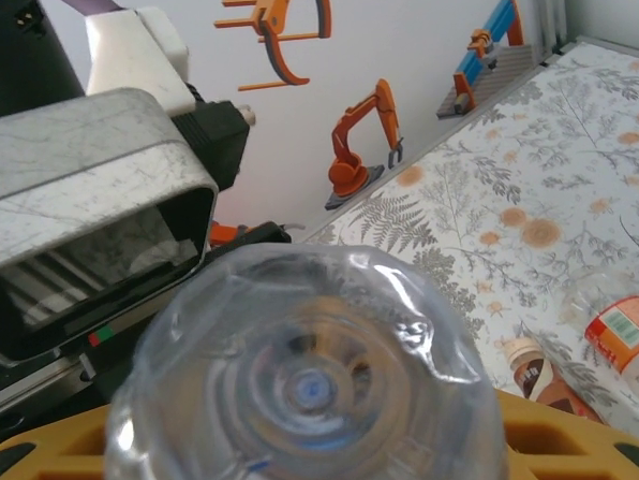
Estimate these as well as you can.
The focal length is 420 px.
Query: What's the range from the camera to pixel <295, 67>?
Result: around 58.6 cm
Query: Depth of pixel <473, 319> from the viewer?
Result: around 46.6 cm
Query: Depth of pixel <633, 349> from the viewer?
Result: around 32.8 cm
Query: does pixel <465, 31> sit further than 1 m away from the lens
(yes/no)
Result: no
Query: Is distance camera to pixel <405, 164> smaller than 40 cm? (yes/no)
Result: no
